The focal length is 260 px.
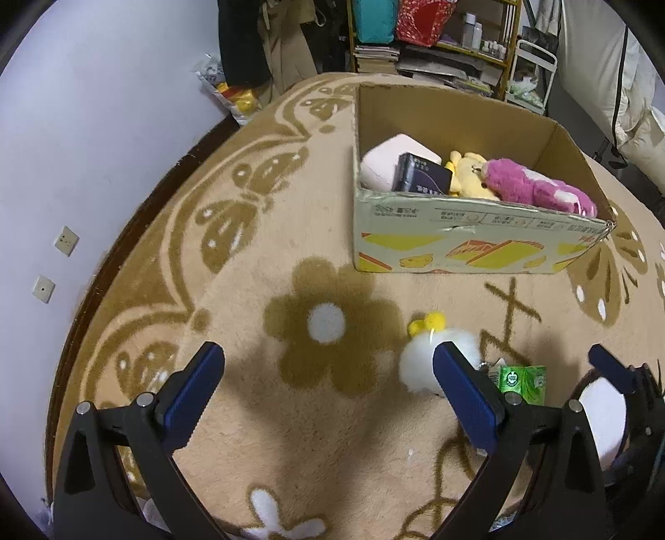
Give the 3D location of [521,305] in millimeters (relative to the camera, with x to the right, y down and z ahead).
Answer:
(190, 34, 199)

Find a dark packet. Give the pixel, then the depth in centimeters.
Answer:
[420,178], 17.7 centimeters

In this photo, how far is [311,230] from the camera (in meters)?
0.251

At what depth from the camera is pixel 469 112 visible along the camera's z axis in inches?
7.59

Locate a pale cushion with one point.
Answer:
[390, 158]

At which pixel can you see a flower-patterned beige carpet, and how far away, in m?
(249, 258), 0.242 m

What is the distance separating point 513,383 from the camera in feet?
0.469

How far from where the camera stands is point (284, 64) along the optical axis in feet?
2.694

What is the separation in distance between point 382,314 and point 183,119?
1.169 meters

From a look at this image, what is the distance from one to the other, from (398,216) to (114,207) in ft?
3.551

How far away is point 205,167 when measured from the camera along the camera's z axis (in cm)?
34.7

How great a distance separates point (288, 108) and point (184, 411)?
0.491 metres

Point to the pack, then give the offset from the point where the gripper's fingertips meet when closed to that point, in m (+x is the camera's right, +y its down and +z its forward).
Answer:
(521, 380), offset (0.148, 0.050, 0.012)

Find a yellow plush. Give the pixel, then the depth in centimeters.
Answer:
(467, 175), 20.2 centimeters

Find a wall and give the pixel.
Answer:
(83, 145)

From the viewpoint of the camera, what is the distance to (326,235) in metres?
0.247

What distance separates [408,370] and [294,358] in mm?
89

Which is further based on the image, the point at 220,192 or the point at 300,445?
the point at 220,192

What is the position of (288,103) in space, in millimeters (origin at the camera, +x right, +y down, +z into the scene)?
(-80, -329, 421)

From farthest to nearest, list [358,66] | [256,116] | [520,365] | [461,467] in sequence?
[358,66], [256,116], [520,365], [461,467]

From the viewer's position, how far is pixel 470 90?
2.584 ft

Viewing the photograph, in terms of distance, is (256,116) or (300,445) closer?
(300,445)

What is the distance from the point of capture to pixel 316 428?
0.169 metres
